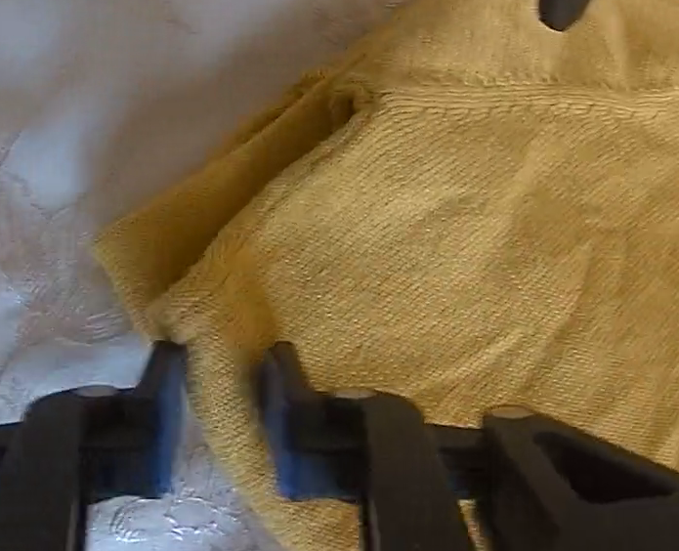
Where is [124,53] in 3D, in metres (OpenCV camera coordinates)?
(-0.060, -0.063, 0.192)

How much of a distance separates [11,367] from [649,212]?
0.614 feet

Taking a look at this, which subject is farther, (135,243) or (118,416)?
(135,243)

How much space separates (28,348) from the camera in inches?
6.37

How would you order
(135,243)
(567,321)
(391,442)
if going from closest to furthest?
1. (391,442)
2. (135,243)
3. (567,321)

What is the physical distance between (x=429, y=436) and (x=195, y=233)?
88 millimetres

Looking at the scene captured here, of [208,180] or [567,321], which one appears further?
[567,321]

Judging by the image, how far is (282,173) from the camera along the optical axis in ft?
0.544

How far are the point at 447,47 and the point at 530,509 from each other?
15.3 centimetres

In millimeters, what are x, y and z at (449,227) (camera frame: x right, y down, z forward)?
(28, -12, 182)

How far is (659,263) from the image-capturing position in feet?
0.682

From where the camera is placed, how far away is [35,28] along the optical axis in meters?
0.184

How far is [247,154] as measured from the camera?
17.5cm

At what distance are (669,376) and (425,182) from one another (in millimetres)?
93

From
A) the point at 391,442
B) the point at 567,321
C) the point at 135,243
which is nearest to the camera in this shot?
the point at 391,442

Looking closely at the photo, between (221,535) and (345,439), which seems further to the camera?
(221,535)

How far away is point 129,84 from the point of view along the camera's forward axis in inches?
7.46

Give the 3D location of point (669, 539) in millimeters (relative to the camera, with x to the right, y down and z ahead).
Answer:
(33, 26, 63)

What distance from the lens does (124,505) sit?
15.7 cm

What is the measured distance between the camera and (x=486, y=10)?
0.209m

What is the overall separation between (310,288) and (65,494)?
0.095m

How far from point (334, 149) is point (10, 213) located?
0.272 ft

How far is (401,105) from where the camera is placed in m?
0.181
